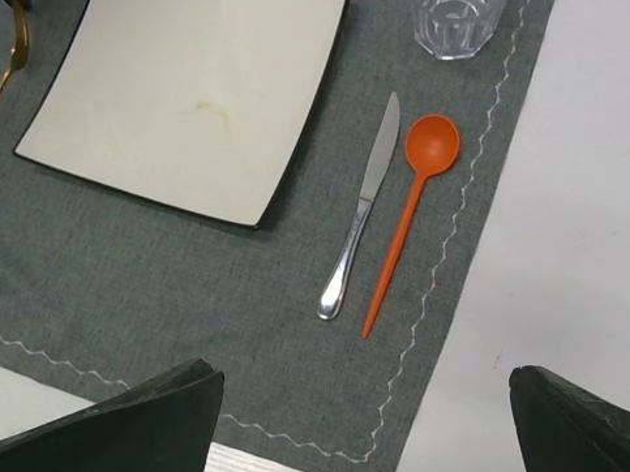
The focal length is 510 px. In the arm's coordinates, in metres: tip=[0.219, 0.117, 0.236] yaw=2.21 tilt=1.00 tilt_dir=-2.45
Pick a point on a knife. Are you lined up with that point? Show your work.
Knife: at (389, 133)
Spot straight below the gripper: (390, 373)
Error right in the image ≈ -0.002 m
Error up in the image ≈ 0.187 m
Image right, in the arm's axes = (cos(yaw), sin(yaw)) = (cos(2.21), sin(2.21)) = (-0.597, 0.803)
Image up, in the arm's axes = (-sin(yaw), cos(yaw)) = (-0.803, -0.597)
Move = error right * image right + error up * image up = -0.002 * (-0.597, 0.803) + 0.187 * (-0.803, -0.597) = (-0.149, -0.113) m
New position = tip + move = (0.219, 0.117) + (-0.149, -0.113) = (0.070, 0.004) m
Length of the move = sqrt((-0.149)^2 + (-0.113)^2) = 0.187 m
Lined up (within 0.02 m)? 0.187 >= 0.02, so no
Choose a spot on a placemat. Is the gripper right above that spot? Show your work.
Placemat: at (93, 287)
Spot straight below the gripper: (390, 373)
Error right in the image ≈ -0.235 m
Error up in the image ≈ 0.065 m
Image right, in the arm's axes = (cos(yaw), sin(yaw)) = (cos(2.21), sin(2.21)) = (-0.597, 0.803)
Image up, in the arm's axes = (-sin(yaw), cos(yaw)) = (-0.803, -0.597)
Move = error right * image right + error up * image up = -0.235 * (-0.597, 0.803) + 0.065 * (-0.803, -0.597) = (0.088, -0.228) m
New position = tip + move = (0.219, 0.117) + (0.088, -0.228) = (0.307, -0.111) m
Length of the move = sqrt(0.088^2 + (-0.228)^2) = 0.244 m
Lined up (within 0.02 m)? 0.244 >= 0.02, so no
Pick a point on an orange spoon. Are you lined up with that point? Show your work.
Orange spoon: at (432, 144)
Spot straight below the gripper: (390, 373)
Error right in the image ≈ 0.032 m
Error up in the image ≈ 0.173 m
Image right, in the arm's axes = (cos(yaw), sin(yaw)) = (cos(2.21), sin(2.21)) = (-0.597, 0.803)
Image up, in the arm's axes = (-sin(yaw), cos(yaw)) = (-0.803, -0.597)
Move = error right * image right + error up * image up = 0.032 * (-0.597, 0.803) + 0.173 * (-0.803, -0.597) = (-0.158, -0.078) m
New position = tip + move = (0.219, 0.117) + (-0.158, -0.078) = (0.061, 0.039) m
Length of the move = sqrt((-0.158)^2 + (-0.078)^2) = 0.176 m
Lined up (within 0.02 m)? 0.176 >= 0.02, so no
